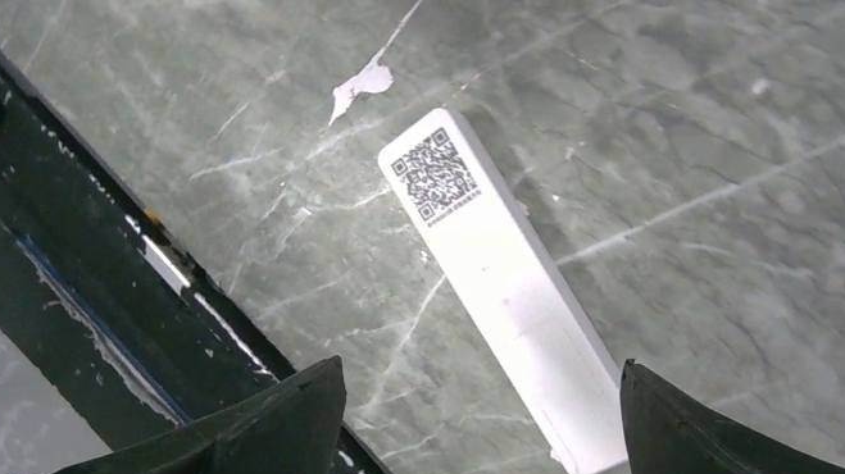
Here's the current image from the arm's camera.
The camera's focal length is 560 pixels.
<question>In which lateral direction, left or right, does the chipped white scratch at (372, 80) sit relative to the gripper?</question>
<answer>left</answer>
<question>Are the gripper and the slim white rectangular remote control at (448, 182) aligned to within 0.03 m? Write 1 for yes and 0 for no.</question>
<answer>1</answer>
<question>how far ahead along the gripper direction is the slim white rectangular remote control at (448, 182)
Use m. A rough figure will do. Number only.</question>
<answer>0.08</answer>
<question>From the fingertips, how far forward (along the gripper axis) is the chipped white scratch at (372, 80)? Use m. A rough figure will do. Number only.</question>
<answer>0.13</answer>
